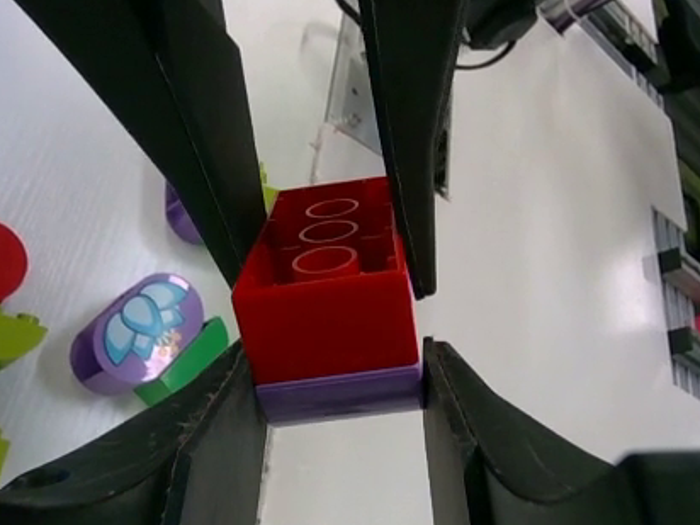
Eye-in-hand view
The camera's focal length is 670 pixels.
Would an arrow drawn from the gripper pointing away from the green plastic brick near [211, 340] aim to the right or left?
Answer: right
Should an alarm that triggers when the green plastic brick near [211, 340] is left of the gripper in the camera view stay silent?
Answer: no
